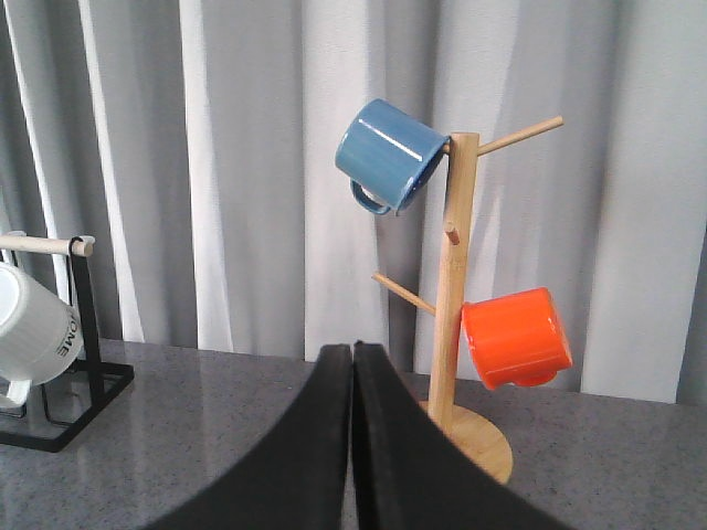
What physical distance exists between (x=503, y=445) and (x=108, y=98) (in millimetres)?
531

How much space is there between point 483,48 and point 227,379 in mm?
432

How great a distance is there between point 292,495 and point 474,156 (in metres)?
0.373

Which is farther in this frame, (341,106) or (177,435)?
(341,106)

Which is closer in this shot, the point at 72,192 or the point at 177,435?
the point at 177,435

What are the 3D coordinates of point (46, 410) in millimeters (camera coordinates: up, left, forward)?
(-146, 281, 509)

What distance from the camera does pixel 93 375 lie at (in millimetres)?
539

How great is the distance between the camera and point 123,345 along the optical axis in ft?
2.227

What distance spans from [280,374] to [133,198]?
0.871 feet

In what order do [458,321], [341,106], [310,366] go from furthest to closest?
[310,366]
[341,106]
[458,321]

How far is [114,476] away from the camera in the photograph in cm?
46.3

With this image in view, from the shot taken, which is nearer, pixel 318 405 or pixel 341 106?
pixel 318 405

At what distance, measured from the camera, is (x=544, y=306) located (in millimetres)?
425

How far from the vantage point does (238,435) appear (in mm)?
518

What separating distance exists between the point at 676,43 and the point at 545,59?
10.6 cm

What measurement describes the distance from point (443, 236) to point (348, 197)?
6.93 inches

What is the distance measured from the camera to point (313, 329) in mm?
656

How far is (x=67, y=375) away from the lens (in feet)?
1.948

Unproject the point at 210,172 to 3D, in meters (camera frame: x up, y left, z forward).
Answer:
(0.086, 0.151, 0.589)

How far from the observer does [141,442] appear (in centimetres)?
50.6

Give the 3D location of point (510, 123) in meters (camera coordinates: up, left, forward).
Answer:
(0.122, -0.152, 0.514)

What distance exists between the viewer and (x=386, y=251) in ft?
2.022

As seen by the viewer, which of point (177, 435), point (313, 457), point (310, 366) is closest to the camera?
point (313, 457)
